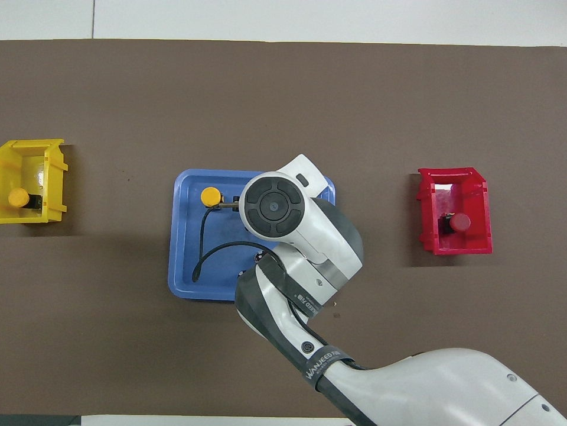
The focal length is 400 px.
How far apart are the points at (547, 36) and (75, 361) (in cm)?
122.5
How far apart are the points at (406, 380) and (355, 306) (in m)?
0.468
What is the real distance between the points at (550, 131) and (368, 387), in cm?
79.2
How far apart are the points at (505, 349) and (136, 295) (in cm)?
76.3
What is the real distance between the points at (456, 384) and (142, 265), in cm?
65.0
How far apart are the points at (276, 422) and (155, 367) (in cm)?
26.6
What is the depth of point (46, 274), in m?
0.841
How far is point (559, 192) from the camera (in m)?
0.860
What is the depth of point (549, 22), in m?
0.909
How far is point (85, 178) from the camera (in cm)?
85.8
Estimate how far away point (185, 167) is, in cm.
87.1
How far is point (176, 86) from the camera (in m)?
0.890
